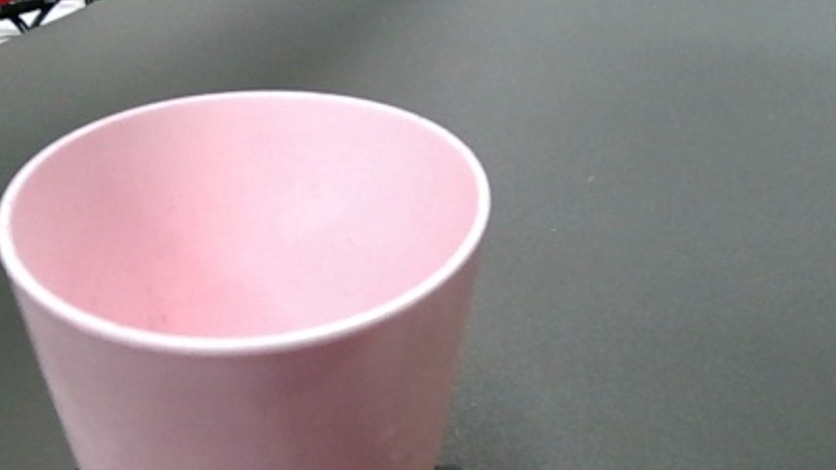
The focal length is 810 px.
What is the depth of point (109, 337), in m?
0.092
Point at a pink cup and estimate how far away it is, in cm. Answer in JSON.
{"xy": [242, 269], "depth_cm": 15.7}
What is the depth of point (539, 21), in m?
0.515
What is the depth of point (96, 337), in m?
0.092
